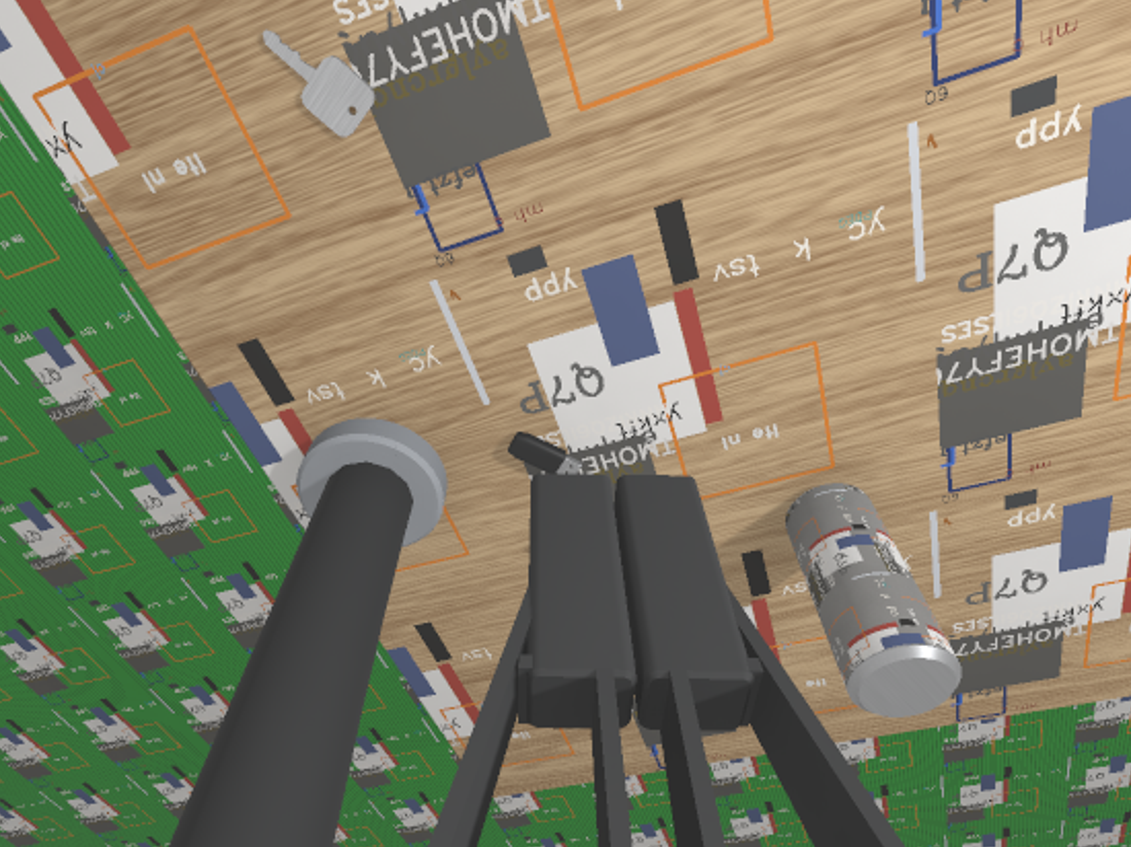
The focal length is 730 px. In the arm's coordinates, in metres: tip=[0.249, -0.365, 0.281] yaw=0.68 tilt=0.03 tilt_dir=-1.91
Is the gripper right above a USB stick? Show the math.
USB stick: at (541, 455)
Spot straight below the gripper: (579, 104)
Error right in the picture ≈ -0.013 m
Error up in the picture ≈ -0.189 m
Picture right, in the arm's axes = (cos(yaw), sin(yaw)) = (cos(0.68), sin(0.68)) = (0.778, 0.629)
Picture up, in the arm's axes = (-sin(yaw), cos(yaw)) = (-0.629, 0.778)
Move = error right * picture right + error up * picture up = -0.013 * (0.778, 0.629) + (-0.189) * (-0.629, 0.778) = (0.109, -0.155) m
Target = tip + move = (0.249, -0.365) + (0.109, -0.155) = (0.358, -0.520) m
Length of the move = sqrt(0.109^2 + (-0.155)^2) = 0.189 m
Lined up (within 0.02 m)? 0.189 >= 0.02, so no
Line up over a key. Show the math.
Key: at (327, 87)
Spot straight below the gripper: (579, 104)
Error right in the picture ≈ -0.114 m
Error up in the picture ≈ 0.005 m
Picture right, in the arm's axes = (cos(yaw), sin(yaw)) = (cos(0.68), sin(0.68)) = (0.778, 0.629)
Picture up, in the arm's axes = (-sin(yaw), cos(yaw)) = (-0.629, 0.778)
Move = error right * picture right + error up * picture up = -0.114 * (0.778, 0.629) + 0.005 * (-0.629, 0.778) = (-0.092, -0.068) m
Target = tip + move = (0.249, -0.365) + (-0.092, -0.068) = (0.157, -0.433) m
Length of the move = sqrt((-0.092)^2 + (-0.068)^2) = 0.114 m
Lined up before moving (within 0.02 m)? 0.114 >= 0.02, so no
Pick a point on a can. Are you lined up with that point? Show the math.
Can: at (870, 605)
Spot straight below the gripper: (579, 104)
Error right in the picture ≈ 0.155 m
Error up in the picture ≈ -0.210 m
Picture right, in the arm's axes = (cos(yaw), sin(yaw)) = (cos(0.68), sin(0.68)) = (0.778, 0.629)
Picture up, in the arm's axes = (-sin(yaw), cos(yaw)) = (-0.629, 0.778)
Move = error right * picture right + error up * picture up = 0.155 * (0.778, 0.629) + (-0.210) * (-0.629, 0.778) = (0.253, -0.066) m
Target = tip + move = (0.249, -0.365) + (0.253, -0.066) = (0.502, -0.431) m
Length of the move = sqrt(0.253^2 + (-0.066)^2) = 0.261 m
Lined up (within 0.02 m)? 0.261 >= 0.02, so no
